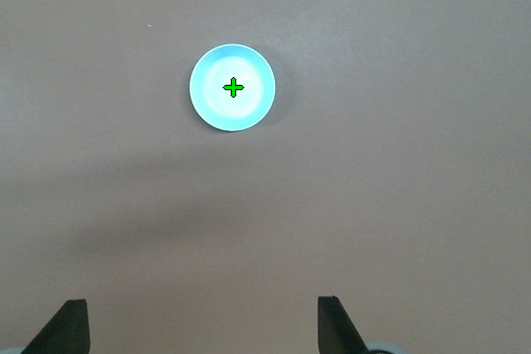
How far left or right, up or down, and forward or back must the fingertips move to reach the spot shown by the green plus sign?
2.1cm to the right, 12.1cm up and 43.3cm forward.
